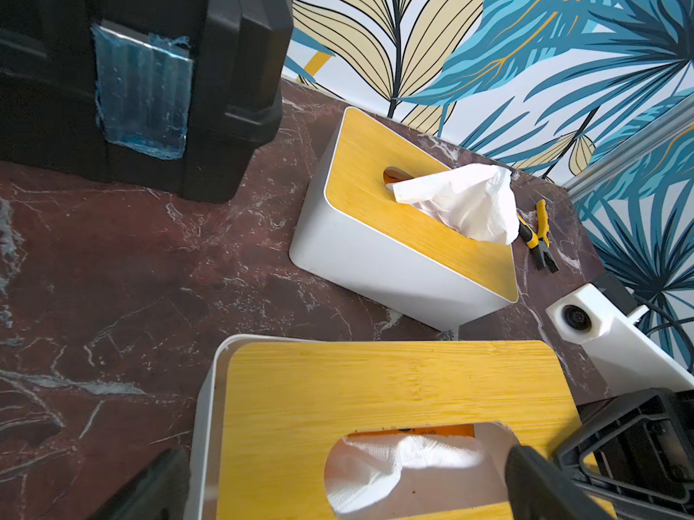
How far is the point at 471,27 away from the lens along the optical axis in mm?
474

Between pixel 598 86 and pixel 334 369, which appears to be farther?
pixel 598 86

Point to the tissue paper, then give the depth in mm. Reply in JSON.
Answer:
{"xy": [386, 465], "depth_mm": 171}

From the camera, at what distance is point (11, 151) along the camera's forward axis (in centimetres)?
23.7

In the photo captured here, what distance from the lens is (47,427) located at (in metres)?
0.19

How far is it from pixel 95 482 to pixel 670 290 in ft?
2.95

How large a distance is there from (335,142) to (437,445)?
0.756 feet

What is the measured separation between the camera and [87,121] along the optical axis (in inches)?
8.55

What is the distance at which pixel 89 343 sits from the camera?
0.728 ft

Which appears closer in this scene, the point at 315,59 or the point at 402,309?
the point at 402,309

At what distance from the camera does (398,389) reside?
182 mm

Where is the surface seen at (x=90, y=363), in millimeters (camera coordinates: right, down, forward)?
(-170, 65, 217)

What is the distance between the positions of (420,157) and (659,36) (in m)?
0.51

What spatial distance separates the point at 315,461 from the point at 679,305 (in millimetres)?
800

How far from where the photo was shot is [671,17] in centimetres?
51.0

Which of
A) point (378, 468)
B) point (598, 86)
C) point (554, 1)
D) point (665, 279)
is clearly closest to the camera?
point (378, 468)

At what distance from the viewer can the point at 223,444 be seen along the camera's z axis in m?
0.15

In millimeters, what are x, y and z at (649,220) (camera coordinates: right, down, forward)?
(621, -74, 689)
